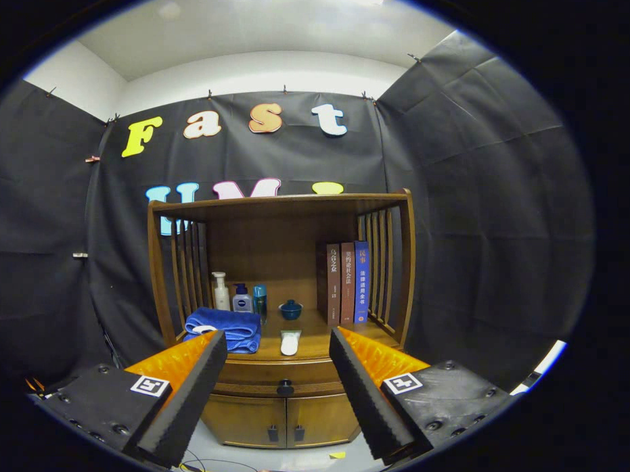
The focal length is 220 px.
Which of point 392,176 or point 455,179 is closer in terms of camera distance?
point 455,179

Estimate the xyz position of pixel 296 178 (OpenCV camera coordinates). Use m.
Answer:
(-0.090, -0.344, 1.110)

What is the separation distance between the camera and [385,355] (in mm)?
99

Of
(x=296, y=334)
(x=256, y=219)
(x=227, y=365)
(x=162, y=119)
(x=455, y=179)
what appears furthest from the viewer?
(x=162, y=119)

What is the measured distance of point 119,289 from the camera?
83.3 cm

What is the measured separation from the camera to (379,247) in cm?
63.1

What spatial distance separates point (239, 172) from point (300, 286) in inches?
29.19

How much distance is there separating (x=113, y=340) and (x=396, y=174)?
200.6cm

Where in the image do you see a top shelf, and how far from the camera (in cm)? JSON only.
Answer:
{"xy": [279, 202], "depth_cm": 43.2}

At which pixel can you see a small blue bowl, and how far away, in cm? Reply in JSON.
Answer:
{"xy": [290, 309], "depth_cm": 62.7}

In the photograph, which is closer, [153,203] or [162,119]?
[153,203]

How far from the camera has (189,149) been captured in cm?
101.2

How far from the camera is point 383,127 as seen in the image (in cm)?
124.0

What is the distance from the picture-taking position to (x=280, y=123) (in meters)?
1.14

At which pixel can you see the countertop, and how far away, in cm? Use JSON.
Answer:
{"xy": [312, 343], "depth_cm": 48.1}

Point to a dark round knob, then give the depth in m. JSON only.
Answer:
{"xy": [285, 387], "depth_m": 0.363}

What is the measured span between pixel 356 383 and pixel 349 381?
0.039ft

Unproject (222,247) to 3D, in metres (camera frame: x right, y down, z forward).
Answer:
(-0.321, 0.047, 0.731)

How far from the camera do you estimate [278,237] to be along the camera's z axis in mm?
757

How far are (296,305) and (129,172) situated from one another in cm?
124.0

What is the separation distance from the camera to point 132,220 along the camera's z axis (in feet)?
2.92

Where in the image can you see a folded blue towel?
[227, 327]
